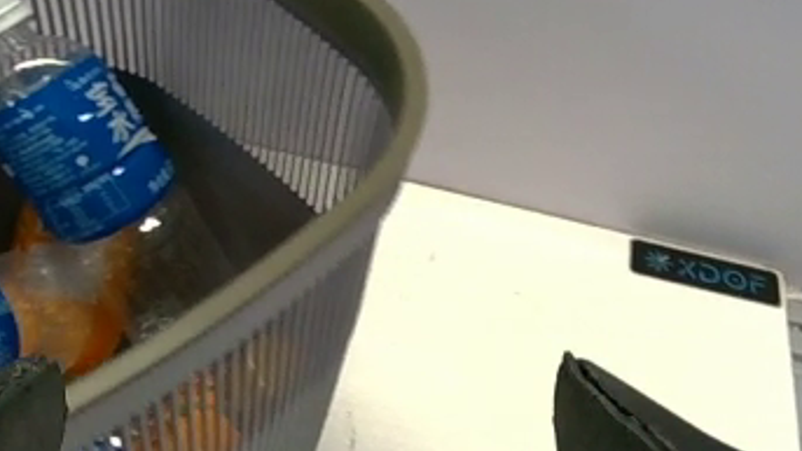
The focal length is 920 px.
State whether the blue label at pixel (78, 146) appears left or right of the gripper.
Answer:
left
